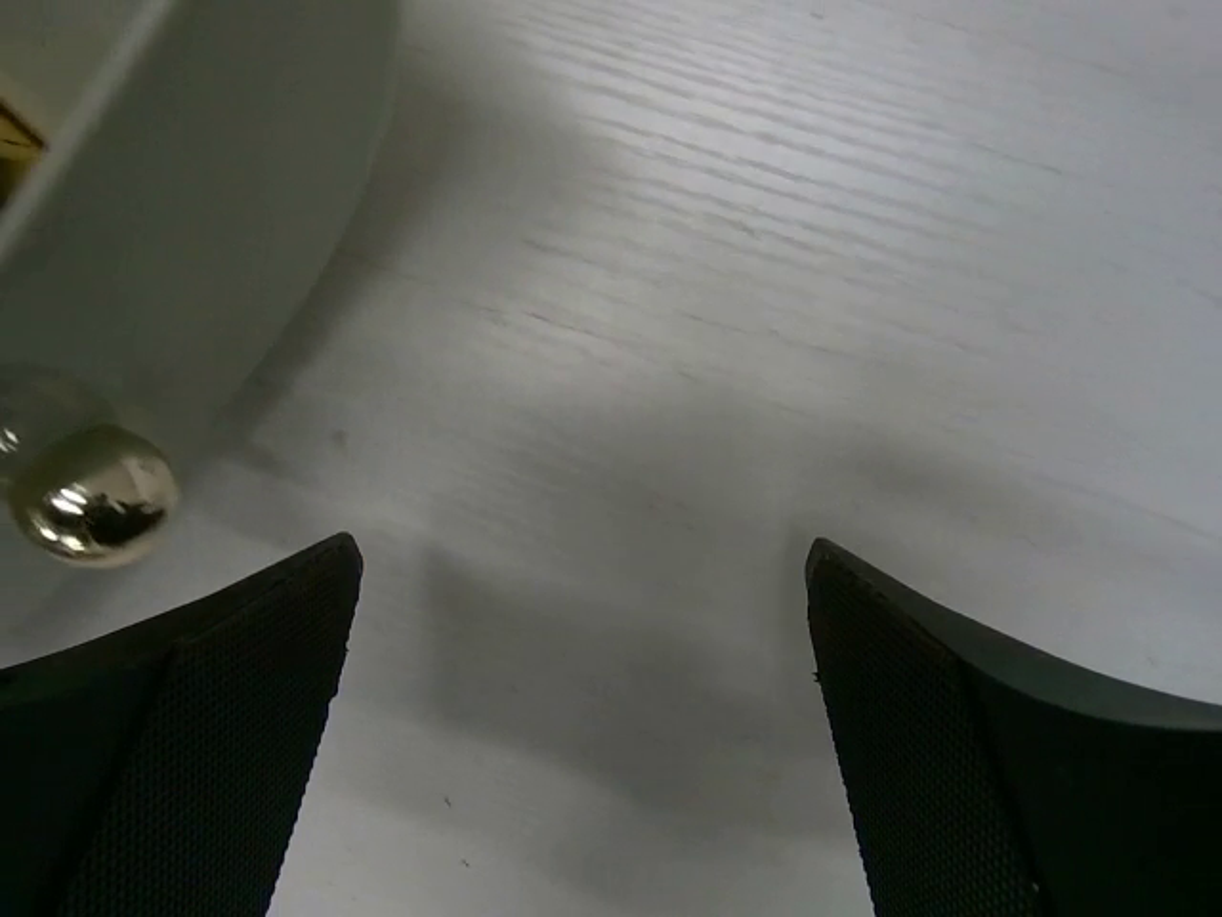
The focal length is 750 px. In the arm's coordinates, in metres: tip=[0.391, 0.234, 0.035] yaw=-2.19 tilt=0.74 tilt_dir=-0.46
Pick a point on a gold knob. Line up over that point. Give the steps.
Gold knob: pixel (96, 497)
Where the gripper would land: (597, 528)
Offset right in the picture ~ -0.068 m
Offset up in the picture ~ 0.016 m
Picture right, in the arm's axes = (cos(yaw), sin(yaw)) = (cos(-2.19), sin(-2.19)) = (-0.580, -0.814)
Picture up, in the arm's axes = (-sin(yaw), cos(yaw)) = (0.814, -0.580)
Move = offset right * picture right + offset up * picture up = -0.068 * (-0.580, -0.814) + 0.016 * (0.814, -0.580) = (0.052, 0.046) m
New position = tip + move = (0.391, 0.234) + (0.052, 0.046) = (0.443, 0.280) m
Distance to move = sqrt(0.052**2 + 0.046**2) = 0.069 m
Lined up before moving (within 0.02 m)? 0.069 >= 0.02, so no
